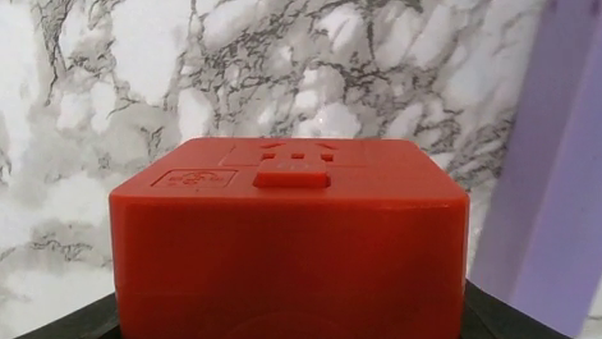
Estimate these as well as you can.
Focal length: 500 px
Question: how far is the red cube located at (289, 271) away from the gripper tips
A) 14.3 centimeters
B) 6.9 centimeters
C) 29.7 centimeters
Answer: B) 6.9 centimeters

